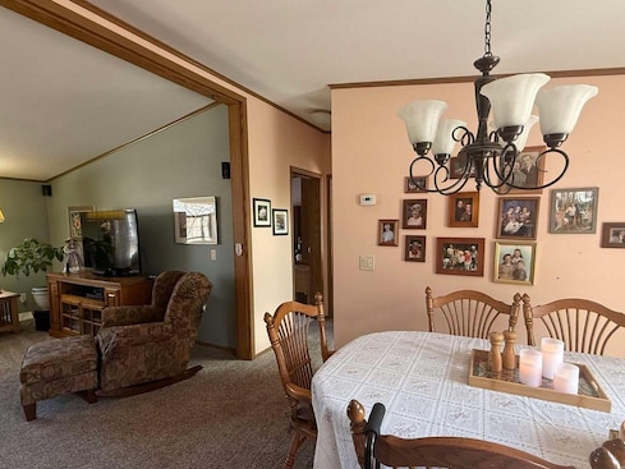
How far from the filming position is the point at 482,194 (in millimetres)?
2572

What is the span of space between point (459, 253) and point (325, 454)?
1912 mm

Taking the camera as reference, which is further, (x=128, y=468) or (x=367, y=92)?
(x=367, y=92)

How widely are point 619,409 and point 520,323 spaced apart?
1496 millimetres

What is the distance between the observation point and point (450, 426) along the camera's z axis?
3.48 ft

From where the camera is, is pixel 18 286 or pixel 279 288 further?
pixel 18 286

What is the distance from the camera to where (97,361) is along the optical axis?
8.98 feet

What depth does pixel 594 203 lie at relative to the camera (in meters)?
2.35

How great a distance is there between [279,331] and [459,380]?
865 mm

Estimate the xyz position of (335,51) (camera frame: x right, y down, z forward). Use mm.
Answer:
(161, -1198, 2375)

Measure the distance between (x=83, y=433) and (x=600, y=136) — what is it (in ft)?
13.2

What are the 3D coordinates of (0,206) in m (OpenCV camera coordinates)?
(-4.38, -0.37, 5.11)

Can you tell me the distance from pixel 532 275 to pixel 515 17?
164 centimetres

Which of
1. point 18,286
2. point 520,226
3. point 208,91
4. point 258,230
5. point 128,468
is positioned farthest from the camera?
point 18,286

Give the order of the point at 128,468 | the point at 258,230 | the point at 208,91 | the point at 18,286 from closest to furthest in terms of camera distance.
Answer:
the point at 128,468
the point at 208,91
the point at 258,230
the point at 18,286

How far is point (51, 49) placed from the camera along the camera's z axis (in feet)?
8.51

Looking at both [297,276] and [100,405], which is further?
[297,276]

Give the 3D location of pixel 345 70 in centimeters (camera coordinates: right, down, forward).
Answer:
(26, -120, 265)

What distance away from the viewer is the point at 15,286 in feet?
17.2

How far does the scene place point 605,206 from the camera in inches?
92.0

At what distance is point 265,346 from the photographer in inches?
145

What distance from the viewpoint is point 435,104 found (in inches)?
53.2

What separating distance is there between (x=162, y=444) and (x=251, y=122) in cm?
273
